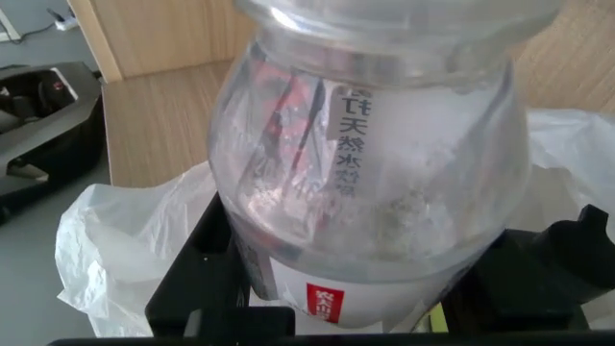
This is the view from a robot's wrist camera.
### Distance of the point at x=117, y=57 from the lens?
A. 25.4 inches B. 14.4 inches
B

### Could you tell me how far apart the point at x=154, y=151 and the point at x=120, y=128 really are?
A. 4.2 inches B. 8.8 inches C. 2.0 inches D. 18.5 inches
C

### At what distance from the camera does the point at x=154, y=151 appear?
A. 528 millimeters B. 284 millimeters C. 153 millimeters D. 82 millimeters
B

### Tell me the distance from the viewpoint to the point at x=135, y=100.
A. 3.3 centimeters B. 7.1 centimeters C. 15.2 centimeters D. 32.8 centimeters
D

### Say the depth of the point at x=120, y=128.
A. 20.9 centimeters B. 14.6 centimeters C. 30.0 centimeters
C

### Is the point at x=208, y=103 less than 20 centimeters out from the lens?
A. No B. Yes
A

